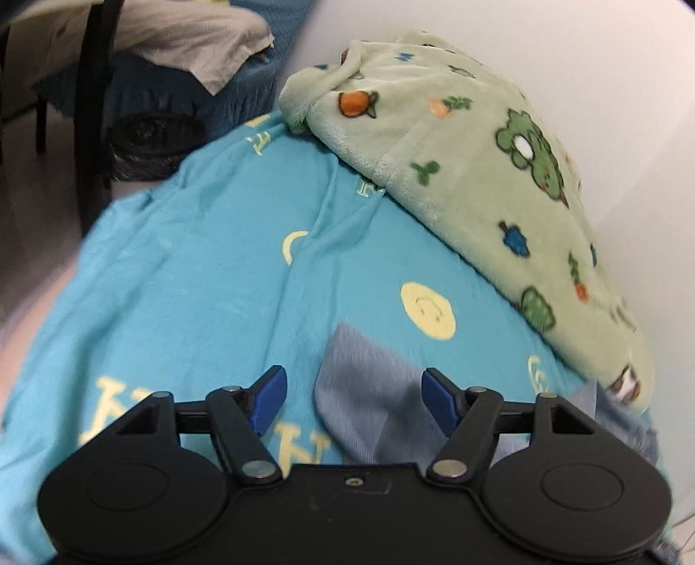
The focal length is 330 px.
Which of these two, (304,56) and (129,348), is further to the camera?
(304,56)

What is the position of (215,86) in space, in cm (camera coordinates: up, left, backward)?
(38.3, 25.5, -45.5)

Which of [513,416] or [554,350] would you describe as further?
[554,350]

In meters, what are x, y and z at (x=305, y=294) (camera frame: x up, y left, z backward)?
(0.002, 0.036, -0.236)

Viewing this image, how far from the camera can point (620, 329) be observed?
1.399 ft

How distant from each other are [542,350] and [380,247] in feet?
0.860

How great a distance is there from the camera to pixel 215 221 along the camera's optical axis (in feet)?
0.810

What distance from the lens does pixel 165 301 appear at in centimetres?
18.2

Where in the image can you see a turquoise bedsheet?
(196, 261)

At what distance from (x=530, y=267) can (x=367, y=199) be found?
0.236m

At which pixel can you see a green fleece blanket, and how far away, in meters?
(469, 174), 0.390 meters

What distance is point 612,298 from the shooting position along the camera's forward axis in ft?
1.669

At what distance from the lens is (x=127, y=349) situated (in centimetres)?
15.1

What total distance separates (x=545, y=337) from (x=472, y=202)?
211 millimetres

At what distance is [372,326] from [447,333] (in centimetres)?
8.5

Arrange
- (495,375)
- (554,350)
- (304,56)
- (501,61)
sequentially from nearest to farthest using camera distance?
(495,375), (554,350), (501,61), (304,56)

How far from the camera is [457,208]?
15.14 inches

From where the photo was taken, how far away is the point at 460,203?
1.265 ft

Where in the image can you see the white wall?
(587, 65)

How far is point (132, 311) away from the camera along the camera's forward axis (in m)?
0.165
